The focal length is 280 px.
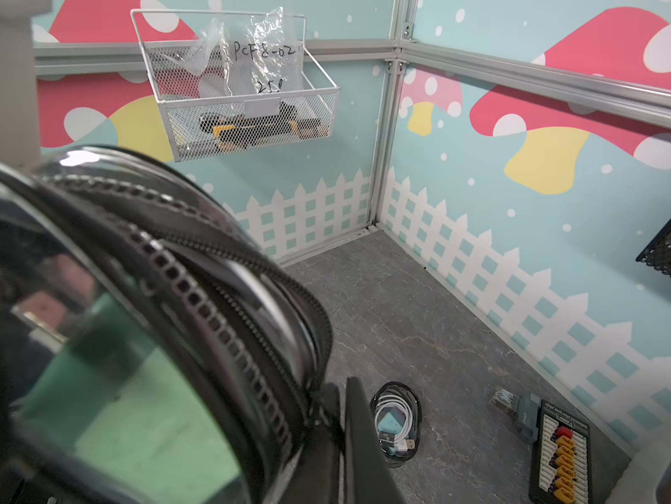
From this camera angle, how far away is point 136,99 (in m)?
0.43

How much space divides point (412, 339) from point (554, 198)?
338 millimetres

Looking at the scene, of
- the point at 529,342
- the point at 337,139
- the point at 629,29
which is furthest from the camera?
the point at 337,139

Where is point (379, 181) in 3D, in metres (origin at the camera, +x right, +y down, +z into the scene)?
(0.127, -0.190, 0.803)

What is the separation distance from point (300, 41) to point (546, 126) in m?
0.42

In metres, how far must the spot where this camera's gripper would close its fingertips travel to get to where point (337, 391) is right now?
0.004

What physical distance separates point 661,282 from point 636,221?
0.272 feet

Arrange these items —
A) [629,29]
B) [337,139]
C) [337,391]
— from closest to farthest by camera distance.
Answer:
[337,391] → [629,29] → [337,139]

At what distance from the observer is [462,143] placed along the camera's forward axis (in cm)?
57.2

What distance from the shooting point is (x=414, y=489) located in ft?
1.31

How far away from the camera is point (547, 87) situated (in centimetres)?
39.4

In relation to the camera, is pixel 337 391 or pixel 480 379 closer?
pixel 337 391

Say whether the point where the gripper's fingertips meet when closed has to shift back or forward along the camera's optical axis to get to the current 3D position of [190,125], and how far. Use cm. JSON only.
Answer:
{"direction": "forward", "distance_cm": 28.0}

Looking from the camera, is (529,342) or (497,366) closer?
(497,366)

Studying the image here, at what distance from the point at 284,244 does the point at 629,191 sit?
26.14 inches

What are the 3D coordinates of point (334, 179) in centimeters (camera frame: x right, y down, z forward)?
(-0.4, -17.8, 73.6)

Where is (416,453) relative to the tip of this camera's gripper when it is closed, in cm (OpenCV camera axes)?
(12.1, 23.4, 33.4)

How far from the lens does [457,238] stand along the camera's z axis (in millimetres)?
649

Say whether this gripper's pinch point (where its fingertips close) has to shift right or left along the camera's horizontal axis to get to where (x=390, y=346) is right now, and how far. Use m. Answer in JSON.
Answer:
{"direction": "right", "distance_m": 0.106}

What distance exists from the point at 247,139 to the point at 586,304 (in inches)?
23.54

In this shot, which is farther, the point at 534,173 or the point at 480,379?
the point at 480,379

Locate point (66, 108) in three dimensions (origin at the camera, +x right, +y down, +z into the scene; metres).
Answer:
(-0.385, -0.191, 0.398)

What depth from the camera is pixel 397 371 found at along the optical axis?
1.706ft

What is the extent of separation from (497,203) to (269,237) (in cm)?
52.0

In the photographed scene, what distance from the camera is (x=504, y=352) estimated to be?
0.55m

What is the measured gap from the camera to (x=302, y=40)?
1.516 feet

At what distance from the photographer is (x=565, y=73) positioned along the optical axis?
0.38 meters
